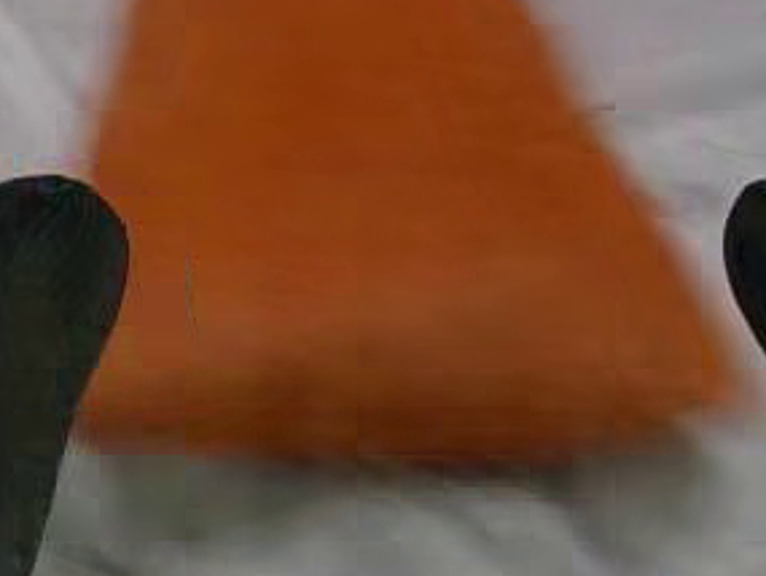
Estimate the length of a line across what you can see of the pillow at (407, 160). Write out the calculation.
True span ~ 19.2 cm
Edges: (96, 149), (617, 168)
Apparent span = sqrt((617 - 96)**2 + (168 - 149)**2) = 521 px
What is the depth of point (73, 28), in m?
0.673
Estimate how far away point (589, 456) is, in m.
0.367
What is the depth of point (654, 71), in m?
0.569
